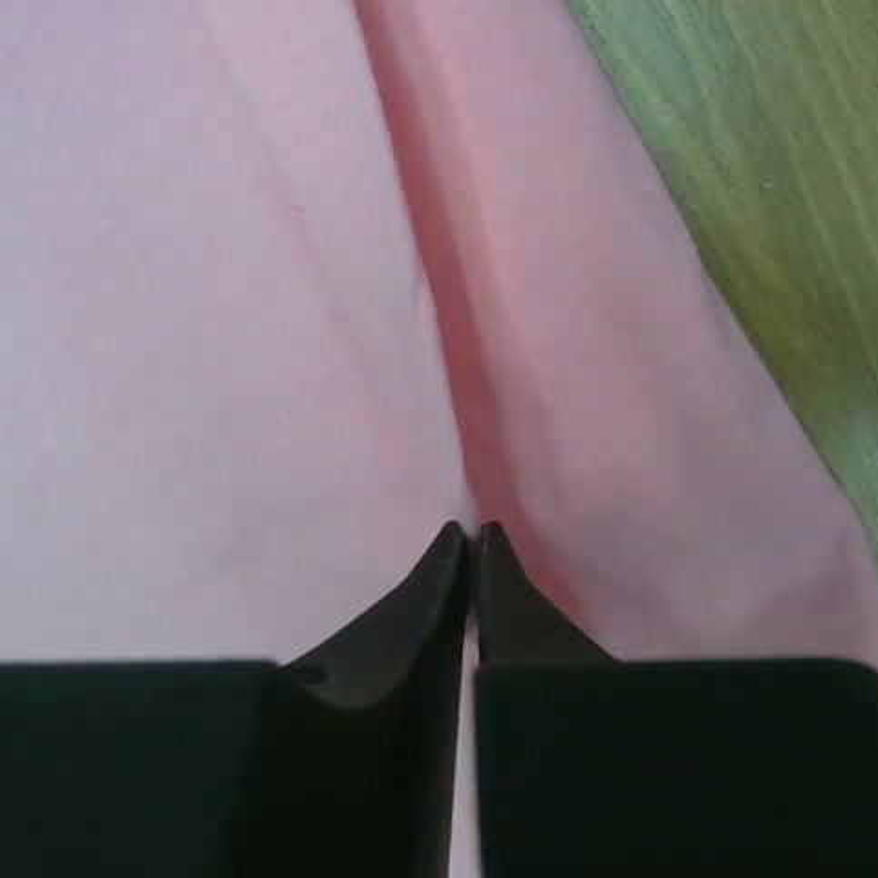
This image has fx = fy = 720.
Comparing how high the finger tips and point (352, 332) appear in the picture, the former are lower.
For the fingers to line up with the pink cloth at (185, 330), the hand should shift 71 millimetres to the left.
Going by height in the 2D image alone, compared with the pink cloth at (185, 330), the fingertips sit lower.
